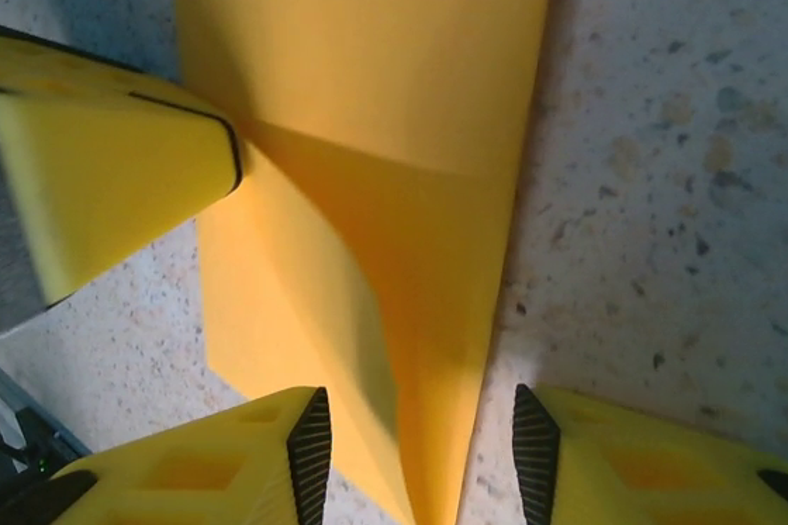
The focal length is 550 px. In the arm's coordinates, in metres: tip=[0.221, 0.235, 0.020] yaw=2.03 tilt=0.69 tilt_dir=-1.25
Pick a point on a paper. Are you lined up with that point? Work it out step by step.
Paper: at (360, 6)
Going straight down, the gripper lands at: (466, 375)
Gap right in the image ≈ -0.021 m
Gap up in the image ≈ 0.065 m
Image right, in the arm's axes = (cos(yaw), sin(yaw)) = (cos(2.03), sin(2.03)) = (-0.443, 0.896)
Image up, in the arm's axes = (-sin(yaw), cos(yaw)) = (-0.896, -0.443)
Move = gap right * image right + gap up * image up = -0.021 * (-0.443, 0.896) + 0.065 * (-0.896, -0.443) = (-0.049, -0.048) m
Goal = tip + move = (0.221, 0.235) + (-0.049, -0.048) = (0.172, 0.187) m
Length of the move = sqrt((-0.049)^2 + (-0.048)^2) = 0.069 m
Lined up (within 0.02 m)? 0.069 >= 0.02, so no
